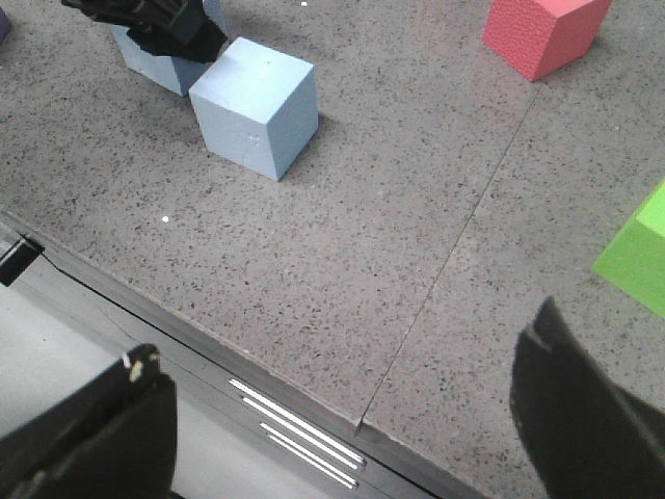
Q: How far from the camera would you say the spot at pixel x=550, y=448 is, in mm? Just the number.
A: 98
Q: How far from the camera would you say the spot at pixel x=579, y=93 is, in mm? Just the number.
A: 399
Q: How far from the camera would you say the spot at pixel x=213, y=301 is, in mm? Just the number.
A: 315
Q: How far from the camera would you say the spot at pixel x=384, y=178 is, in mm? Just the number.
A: 361
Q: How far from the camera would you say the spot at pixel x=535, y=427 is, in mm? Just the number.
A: 104
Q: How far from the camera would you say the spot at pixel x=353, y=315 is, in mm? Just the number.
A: 310
